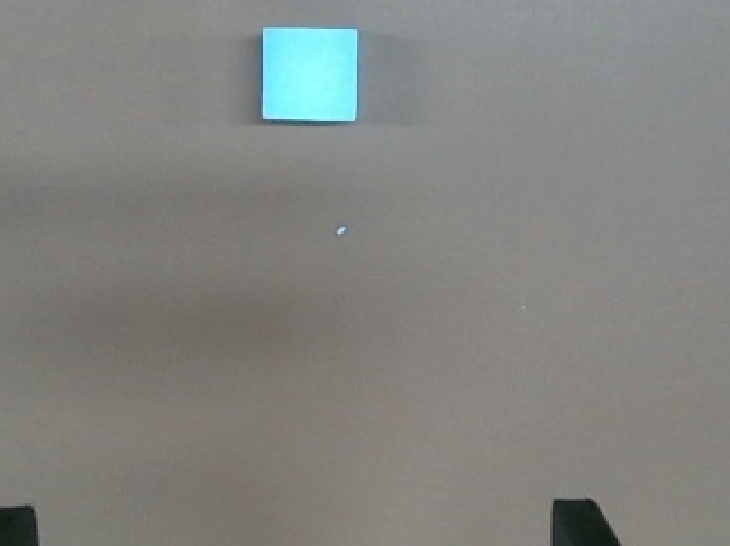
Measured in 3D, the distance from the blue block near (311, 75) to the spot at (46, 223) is 23.5 cm.
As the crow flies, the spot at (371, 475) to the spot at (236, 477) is 10.4 cm.
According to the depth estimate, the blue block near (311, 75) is 54.8 cm from the camera.
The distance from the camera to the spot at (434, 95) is 60.8 cm.
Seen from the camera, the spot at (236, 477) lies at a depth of 68.5 cm.
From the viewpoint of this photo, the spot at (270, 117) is 55.6 cm away.
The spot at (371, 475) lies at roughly 68.4 cm from the camera.
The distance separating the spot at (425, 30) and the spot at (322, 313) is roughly 21.9 cm.
